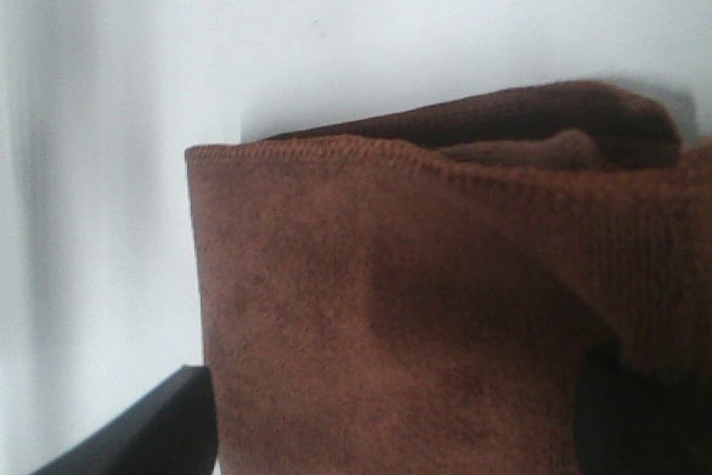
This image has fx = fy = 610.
Query: how far left or right do the fingers have to go to be in line with the towel at column 427, row 339
I need it in centimeters.
Result: 0.9 cm right
Query: For the gripper to line up with the towel at column 427, row 339, what vertical move in the tool frame is needed, in centimeters?
Result: 0.2 cm up
Query: what's the forward distance to the towel at column 427, row 339 from the fingertips along the gripper's pointing direction
I need it in centimeters.
Result: ~2.2 cm
